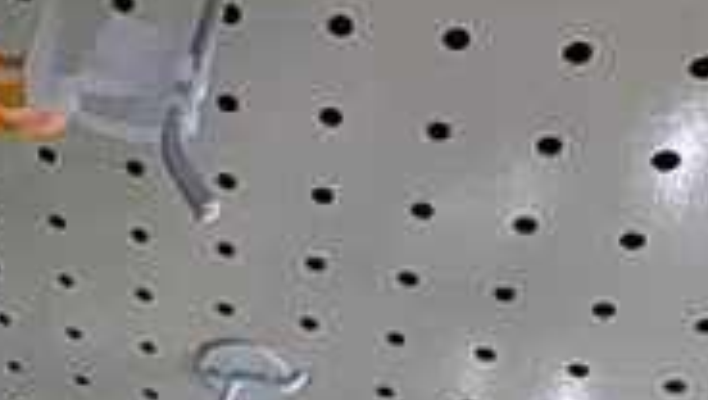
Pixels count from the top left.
Q1. How far away from the viewer does the spot at [563, 48] sit, in inches? Digits only.
A1. 8.4

Q2. The spot at [363, 13] — depth, in inches? Digits only.
A2. 8.3

Q3. Which is the more faraway one, the hook at [213, 28] or the spot at [328, 186]?
A3. spot at [328, 186]

Q4. Need depth of the spot at [632, 182] from the camera. Measure in inches. Digits only.
A4. 9.4

